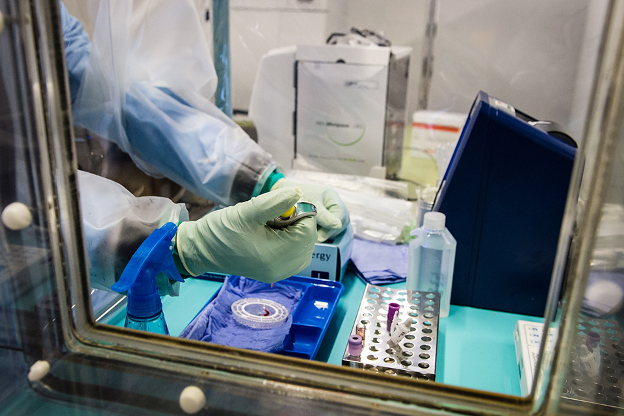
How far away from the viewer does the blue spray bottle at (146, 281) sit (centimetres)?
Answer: 63.5
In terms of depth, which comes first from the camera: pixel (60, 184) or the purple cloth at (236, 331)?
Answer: pixel (60, 184)
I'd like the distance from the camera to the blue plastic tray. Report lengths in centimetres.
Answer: 78.8
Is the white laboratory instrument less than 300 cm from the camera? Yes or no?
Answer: Yes.
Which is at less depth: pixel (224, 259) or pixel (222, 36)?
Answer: pixel (224, 259)
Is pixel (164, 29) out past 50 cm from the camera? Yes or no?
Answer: Yes.
